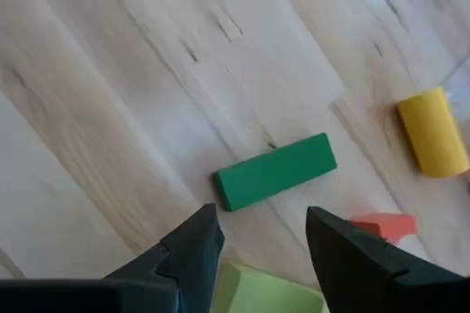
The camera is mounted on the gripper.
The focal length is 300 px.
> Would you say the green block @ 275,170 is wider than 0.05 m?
no
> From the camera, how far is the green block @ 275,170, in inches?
6.7 in
